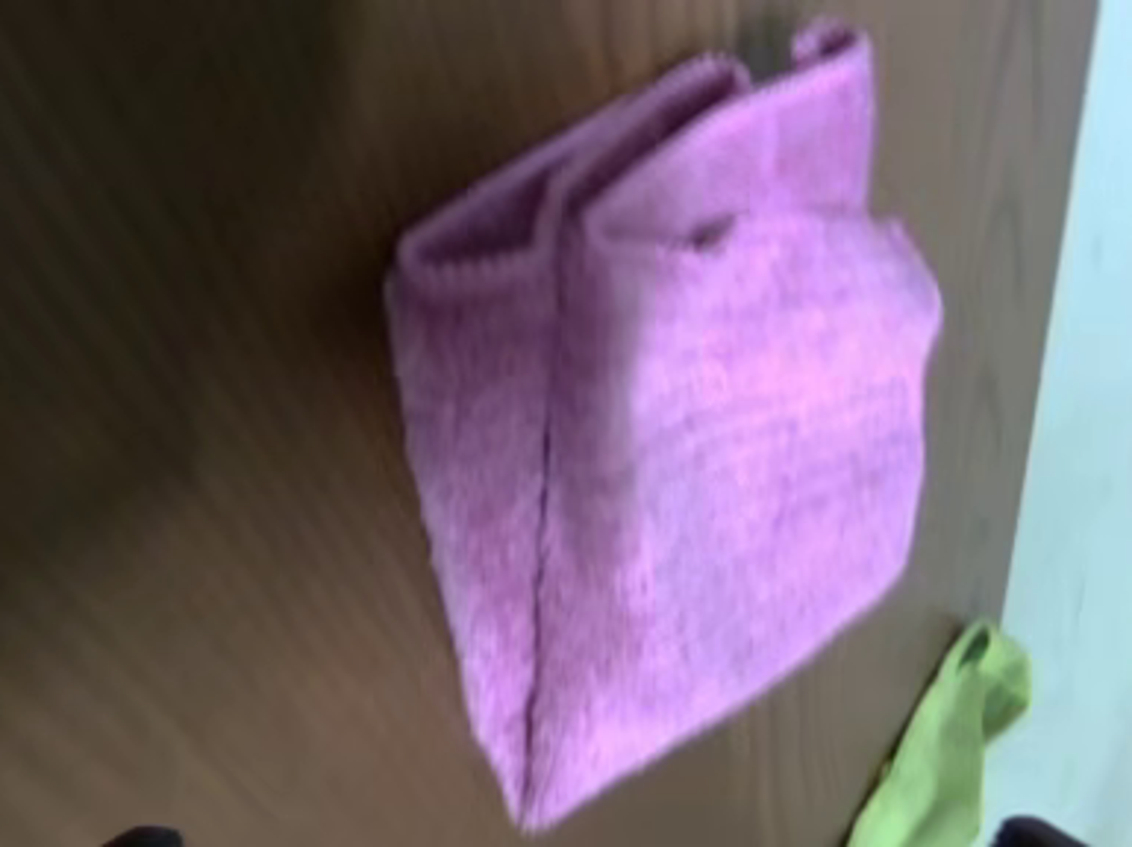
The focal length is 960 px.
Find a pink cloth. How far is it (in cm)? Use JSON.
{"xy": [663, 307], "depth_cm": 17.3}
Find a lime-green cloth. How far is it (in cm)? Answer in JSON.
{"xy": [918, 824], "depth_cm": 66.2}
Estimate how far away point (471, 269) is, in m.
0.15
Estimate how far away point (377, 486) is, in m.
0.17
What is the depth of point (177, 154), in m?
0.13
